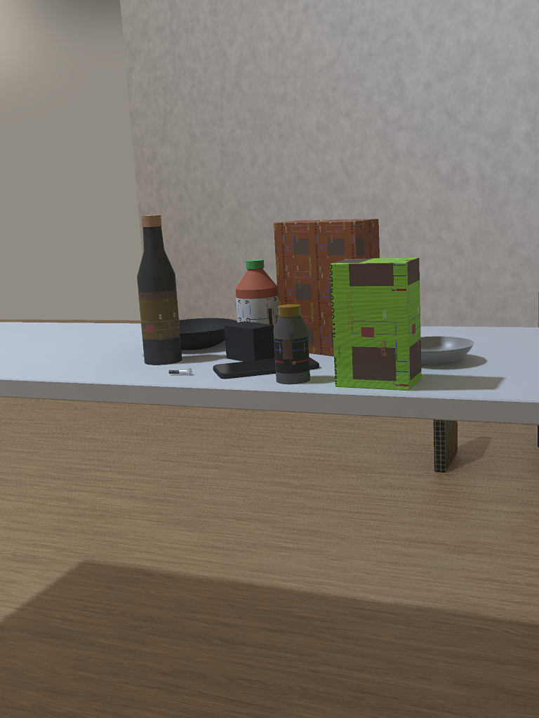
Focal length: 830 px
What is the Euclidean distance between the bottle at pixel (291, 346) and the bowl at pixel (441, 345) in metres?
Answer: 0.27 metres
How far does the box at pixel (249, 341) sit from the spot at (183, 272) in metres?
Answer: 4.80 metres
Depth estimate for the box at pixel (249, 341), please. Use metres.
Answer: 1.28 metres
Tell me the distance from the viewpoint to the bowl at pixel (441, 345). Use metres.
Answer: 1.26 metres
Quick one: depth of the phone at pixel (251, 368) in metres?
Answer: 1.20 metres
